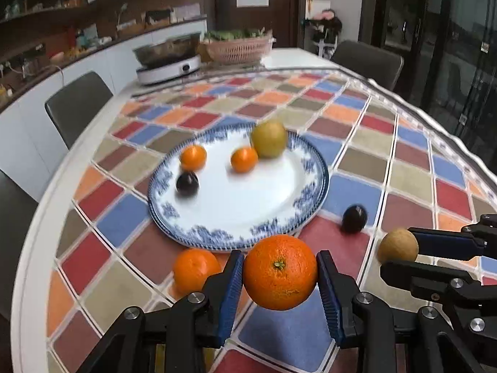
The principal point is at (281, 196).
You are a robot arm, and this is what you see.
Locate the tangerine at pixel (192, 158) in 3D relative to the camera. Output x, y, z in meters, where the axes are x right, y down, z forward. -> [-0.109, -0.051, 0.260]
